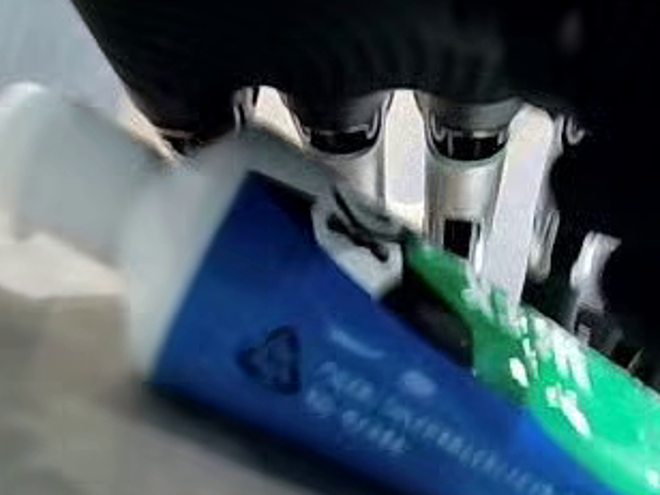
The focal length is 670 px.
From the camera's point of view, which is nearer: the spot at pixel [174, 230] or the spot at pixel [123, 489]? The spot at pixel [123, 489], by the look of it.
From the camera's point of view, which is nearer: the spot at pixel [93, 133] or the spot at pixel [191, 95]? The spot at pixel [191, 95], by the look of it.
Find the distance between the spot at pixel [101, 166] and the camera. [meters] I'd say 0.133 m.
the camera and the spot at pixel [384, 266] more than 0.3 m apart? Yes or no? no
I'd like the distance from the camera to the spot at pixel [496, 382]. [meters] The camera is 0.125 m from the spot at pixel [496, 382].
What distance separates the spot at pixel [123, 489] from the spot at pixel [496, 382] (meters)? Around 0.069 m.
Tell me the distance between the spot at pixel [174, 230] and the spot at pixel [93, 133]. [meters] Close to 0.023 m.
